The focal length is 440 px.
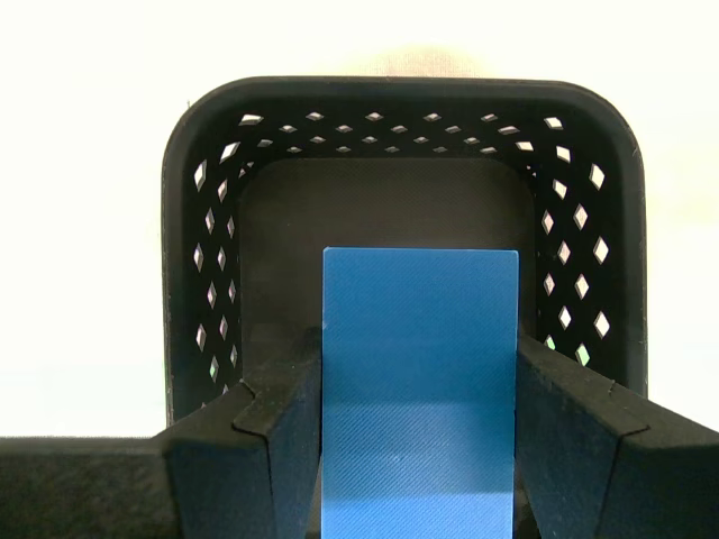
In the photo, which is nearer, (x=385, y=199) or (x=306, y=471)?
(x=306, y=471)

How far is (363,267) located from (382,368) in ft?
0.072

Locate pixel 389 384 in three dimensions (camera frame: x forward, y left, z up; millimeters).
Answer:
(94, -4, -23)

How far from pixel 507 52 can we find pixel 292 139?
99mm

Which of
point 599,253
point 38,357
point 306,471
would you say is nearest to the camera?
point 306,471

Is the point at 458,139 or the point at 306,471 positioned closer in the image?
the point at 306,471

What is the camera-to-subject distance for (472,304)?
92 millimetres

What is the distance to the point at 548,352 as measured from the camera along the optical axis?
88 mm

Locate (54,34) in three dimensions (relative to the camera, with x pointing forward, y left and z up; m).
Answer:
(0.169, 0.122, 0.093)

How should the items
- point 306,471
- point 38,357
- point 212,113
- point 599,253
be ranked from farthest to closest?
point 38,357 > point 599,253 > point 212,113 > point 306,471

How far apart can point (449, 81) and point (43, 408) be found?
19.1 centimetres

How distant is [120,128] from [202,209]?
7.0cm

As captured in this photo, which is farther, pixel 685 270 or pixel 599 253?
pixel 685 270

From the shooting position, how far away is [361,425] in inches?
3.67

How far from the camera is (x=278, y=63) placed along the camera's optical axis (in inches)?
6.91

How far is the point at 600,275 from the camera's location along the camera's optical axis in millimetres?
141

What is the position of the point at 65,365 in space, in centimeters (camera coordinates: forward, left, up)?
(17.2, 11.9, -3.6)

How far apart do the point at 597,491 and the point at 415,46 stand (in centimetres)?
17.1

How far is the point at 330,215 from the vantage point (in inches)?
6.97

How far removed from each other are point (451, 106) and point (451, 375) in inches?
3.27

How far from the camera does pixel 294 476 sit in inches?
2.83

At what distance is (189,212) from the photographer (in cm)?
12.6

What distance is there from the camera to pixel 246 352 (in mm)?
176
